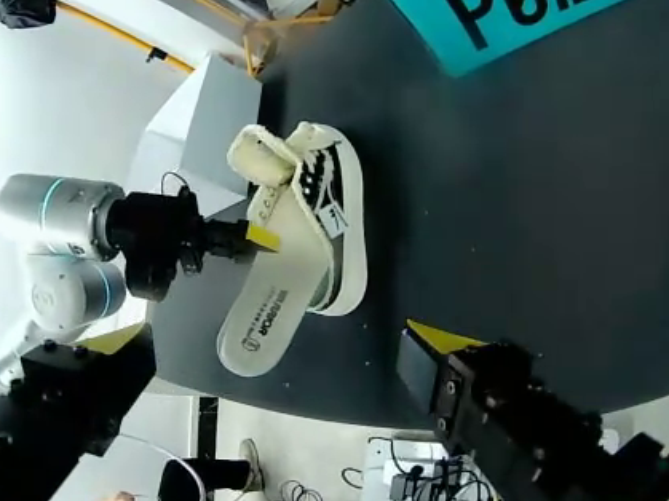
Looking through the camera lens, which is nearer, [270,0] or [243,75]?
[243,75]

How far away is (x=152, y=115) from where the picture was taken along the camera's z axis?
1694mm

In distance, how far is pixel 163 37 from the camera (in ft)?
5.836

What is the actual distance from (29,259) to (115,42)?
204.7cm

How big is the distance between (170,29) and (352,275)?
2.353m

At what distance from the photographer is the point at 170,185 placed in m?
0.525

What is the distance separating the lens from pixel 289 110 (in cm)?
56.7

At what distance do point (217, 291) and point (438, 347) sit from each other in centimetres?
53.3

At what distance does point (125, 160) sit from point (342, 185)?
167.0 cm

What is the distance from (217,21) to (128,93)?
2.910 feet

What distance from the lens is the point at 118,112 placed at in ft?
4.970

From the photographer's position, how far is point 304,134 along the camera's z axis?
40.3cm

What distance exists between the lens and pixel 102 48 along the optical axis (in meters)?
1.420

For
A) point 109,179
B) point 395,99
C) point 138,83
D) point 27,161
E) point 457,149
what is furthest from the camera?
point 138,83

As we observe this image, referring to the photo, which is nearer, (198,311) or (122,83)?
(198,311)

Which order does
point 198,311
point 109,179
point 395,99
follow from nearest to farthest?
point 395,99 < point 198,311 < point 109,179

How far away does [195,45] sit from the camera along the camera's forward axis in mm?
1936

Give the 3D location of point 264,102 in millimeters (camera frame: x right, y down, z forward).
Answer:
(-141, -307, 640)

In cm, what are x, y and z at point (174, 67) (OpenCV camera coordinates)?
(-105.4, -123.4, 184.2)

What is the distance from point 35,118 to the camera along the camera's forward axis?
43.87 inches

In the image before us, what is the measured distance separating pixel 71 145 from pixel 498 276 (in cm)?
188.2

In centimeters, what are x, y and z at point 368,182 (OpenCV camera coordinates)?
(4.2, -8.3, 40.9)

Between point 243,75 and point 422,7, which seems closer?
point 422,7
